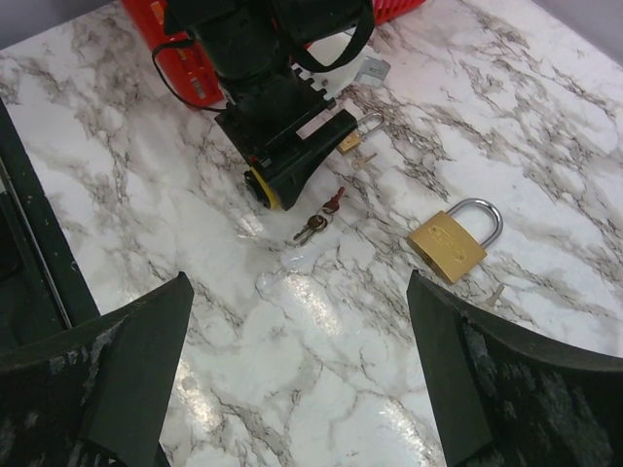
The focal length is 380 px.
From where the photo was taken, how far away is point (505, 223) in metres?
0.418

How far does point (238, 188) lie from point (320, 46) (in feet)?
0.599

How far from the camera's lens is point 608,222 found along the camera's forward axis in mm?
415

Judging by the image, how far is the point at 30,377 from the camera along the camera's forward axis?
6.6 cm

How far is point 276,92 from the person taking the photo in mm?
301

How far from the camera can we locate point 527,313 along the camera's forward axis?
1.242 feet

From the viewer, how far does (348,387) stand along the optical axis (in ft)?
1.167

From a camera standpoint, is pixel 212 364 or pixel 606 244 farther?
pixel 606 244

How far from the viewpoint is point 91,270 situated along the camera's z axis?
0.407 m

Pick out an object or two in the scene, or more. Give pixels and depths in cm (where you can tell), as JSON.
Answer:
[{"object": "marble table", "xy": [292, 389], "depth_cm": 35.6}, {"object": "red basket", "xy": [180, 63], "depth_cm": 40.8}, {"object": "yellow padlock", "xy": [258, 188]}, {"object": "small padlock", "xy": [356, 134]}, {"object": "brass padlock", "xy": [448, 239], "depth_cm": 39.4}]

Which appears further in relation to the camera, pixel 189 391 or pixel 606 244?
pixel 606 244

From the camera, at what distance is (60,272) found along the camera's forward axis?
0.411 m

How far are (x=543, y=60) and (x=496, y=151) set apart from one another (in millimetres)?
173

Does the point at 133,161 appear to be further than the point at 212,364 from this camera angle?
Yes

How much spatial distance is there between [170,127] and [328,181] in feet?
0.701

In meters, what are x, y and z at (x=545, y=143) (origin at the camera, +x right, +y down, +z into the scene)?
(0.280, -0.111, 0.458)

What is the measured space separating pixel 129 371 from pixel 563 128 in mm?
537

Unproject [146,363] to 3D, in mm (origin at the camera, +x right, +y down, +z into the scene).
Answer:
(-48, 37, 110)
